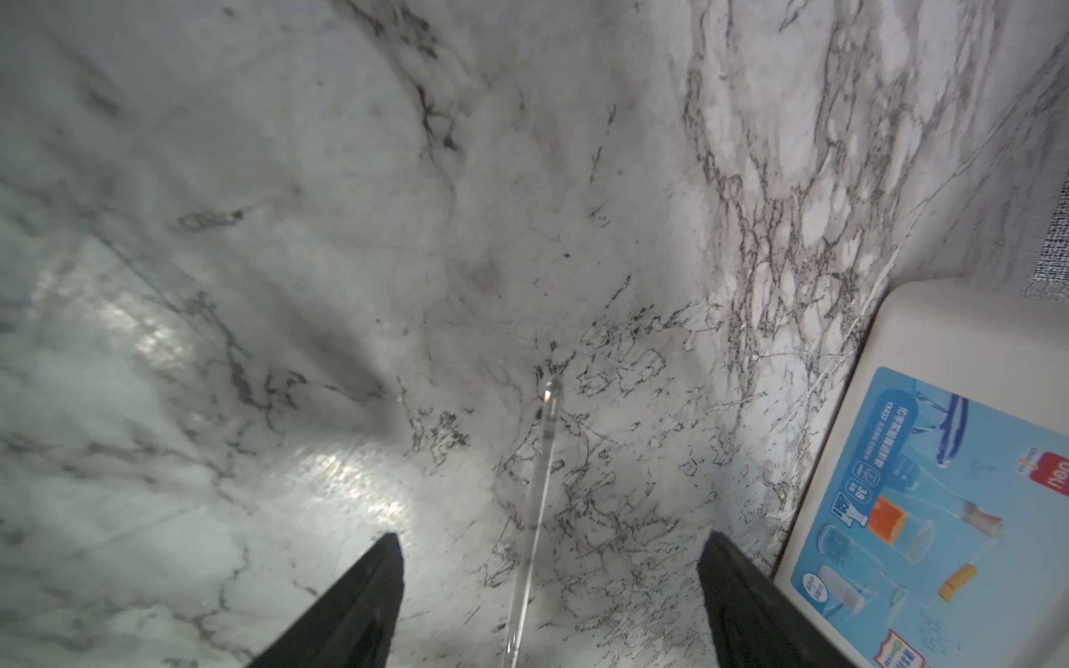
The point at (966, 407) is 58 millimeters above the table.
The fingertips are 46 millimeters off the table.
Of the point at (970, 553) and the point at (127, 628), the point at (970, 553) is higher.
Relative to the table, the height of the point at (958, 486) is 70 millimeters.
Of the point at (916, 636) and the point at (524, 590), the point at (524, 590) is lower.
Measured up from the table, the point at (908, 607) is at 76 millimeters.
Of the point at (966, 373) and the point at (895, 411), the point at (966, 373) is higher.
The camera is 105 millimeters above the table.
